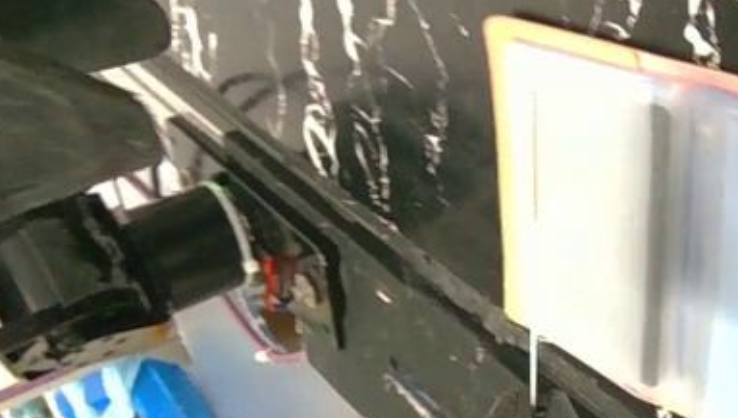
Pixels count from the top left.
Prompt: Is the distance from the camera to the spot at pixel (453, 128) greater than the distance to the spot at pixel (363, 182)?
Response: no

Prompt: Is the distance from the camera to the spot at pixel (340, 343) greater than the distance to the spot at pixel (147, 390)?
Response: no

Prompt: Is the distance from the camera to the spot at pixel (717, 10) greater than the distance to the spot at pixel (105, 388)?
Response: no

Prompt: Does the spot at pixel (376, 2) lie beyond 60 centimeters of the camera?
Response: no

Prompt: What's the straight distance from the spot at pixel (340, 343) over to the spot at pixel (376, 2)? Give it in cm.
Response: 21.1 centimeters

